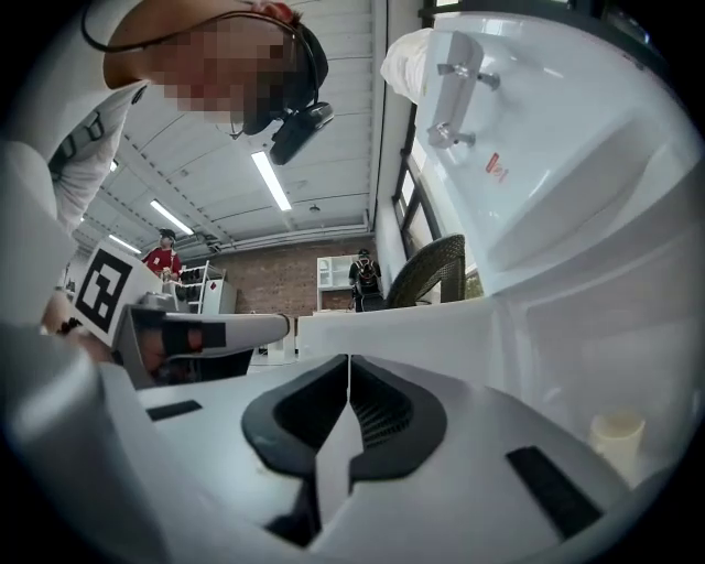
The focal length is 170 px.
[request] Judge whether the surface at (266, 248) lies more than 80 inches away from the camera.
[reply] Yep.
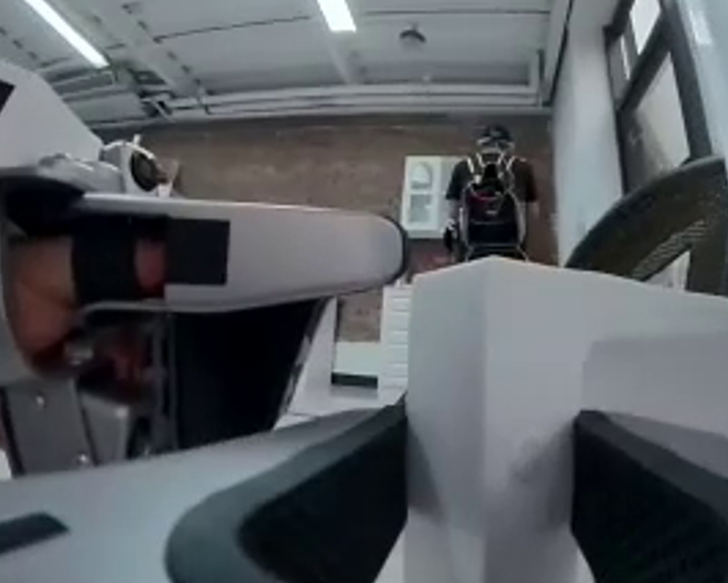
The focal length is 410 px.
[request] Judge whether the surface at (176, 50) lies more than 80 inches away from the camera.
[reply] Yep.
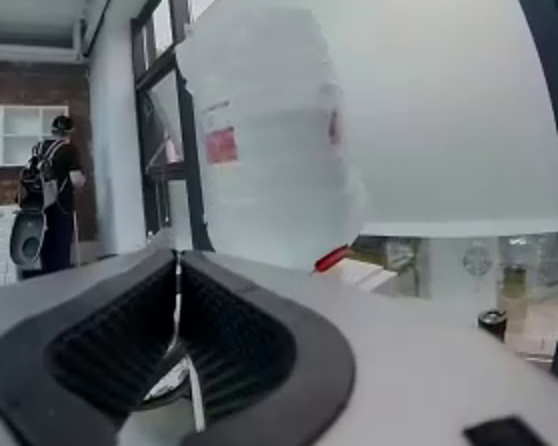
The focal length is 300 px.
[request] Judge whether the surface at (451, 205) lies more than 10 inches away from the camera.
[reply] Yep.
